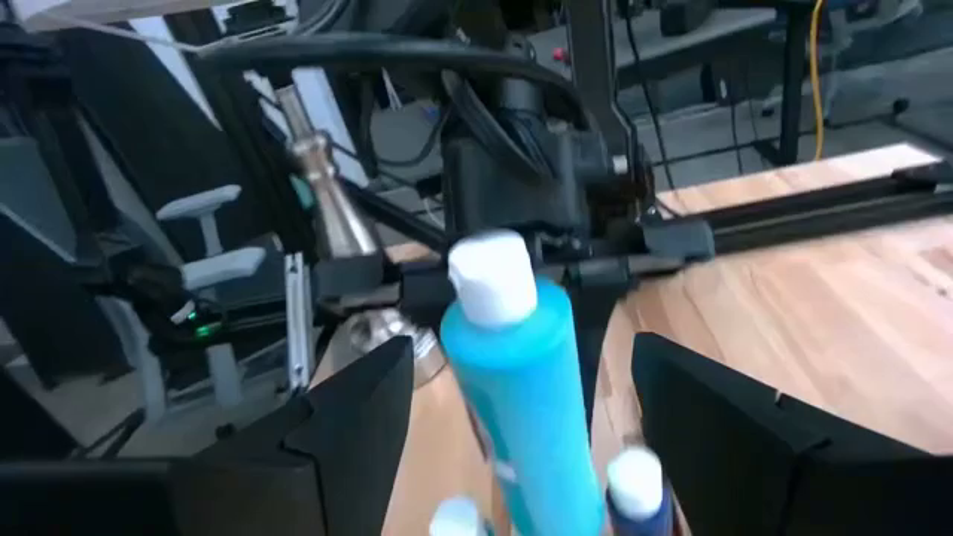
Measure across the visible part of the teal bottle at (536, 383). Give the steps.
True span ≈ 3.8 cm
Edge pixels: (465, 396), (578, 377)
Apparent span = √((578 − 465)² + (396 − 377)²) = 115 px
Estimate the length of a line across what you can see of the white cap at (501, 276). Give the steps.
True span ≈ 2.4 cm
Edge pixels: (457, 288), (532, 269)
Apparent span = √((532 − 457)² + (288 − 269)²) = 77 px
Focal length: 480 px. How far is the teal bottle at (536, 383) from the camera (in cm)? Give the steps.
Depth = focal length × true span / apparent span = 480 × 3.8 / 115 = 15.9 cm
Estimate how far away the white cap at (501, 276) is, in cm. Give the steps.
Depth = focal length × true span / apparent span = 480 × 2.4 / 77 = 15.0 cm
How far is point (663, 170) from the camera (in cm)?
256.5
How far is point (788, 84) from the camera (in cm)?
208.2
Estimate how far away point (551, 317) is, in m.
0.153
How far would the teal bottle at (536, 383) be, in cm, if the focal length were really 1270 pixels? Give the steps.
Depth = focal length × true span / apparent span = 1270 × 3.8 / 115 = 42.0 cm
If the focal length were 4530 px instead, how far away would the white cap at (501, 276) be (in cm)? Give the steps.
Depth = focal length × true span / apparent span = 4530 × 2.4 / 77 = 141.2 cm
